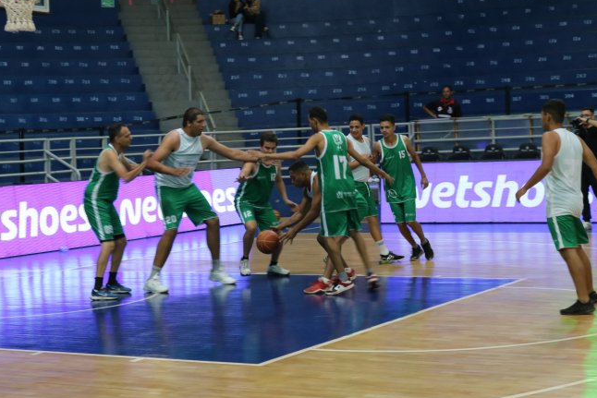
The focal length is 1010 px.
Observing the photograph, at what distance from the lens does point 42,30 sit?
83.3ft

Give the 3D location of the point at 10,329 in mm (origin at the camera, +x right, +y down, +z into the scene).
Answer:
(-2572, 1165, 9005)

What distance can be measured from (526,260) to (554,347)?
5435 millimetres

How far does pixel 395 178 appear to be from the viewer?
13230 millimetres

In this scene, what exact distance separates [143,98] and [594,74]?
35.4 ft

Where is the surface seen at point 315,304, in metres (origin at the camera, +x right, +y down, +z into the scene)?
(0.17, 1.02, 9.79)

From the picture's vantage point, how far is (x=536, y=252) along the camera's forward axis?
1360 centimetres

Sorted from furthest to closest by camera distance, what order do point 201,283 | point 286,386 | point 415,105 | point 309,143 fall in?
1. point 415,105
2. point 201,283
3. point 309,143
4. point 286,386

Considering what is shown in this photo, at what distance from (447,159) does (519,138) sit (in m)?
1.63

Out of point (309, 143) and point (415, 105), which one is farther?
point (415, 105)

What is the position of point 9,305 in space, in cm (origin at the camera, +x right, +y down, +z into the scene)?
(-301, 111, 1051)

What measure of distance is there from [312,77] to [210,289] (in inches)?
613

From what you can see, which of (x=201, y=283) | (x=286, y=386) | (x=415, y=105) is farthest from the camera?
(x=415, y=105)

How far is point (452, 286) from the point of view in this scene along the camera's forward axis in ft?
35.2

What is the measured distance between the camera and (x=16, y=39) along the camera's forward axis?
2487 centimetres

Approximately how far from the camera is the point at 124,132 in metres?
10.7

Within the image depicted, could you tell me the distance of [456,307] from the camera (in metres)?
9.36

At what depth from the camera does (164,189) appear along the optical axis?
35.7 feet

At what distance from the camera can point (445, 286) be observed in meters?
10.7

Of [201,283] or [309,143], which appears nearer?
[309,143]

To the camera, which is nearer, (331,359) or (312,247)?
(331,359)

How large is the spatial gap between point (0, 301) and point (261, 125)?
14.7 m

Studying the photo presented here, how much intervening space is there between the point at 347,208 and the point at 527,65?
15707mm
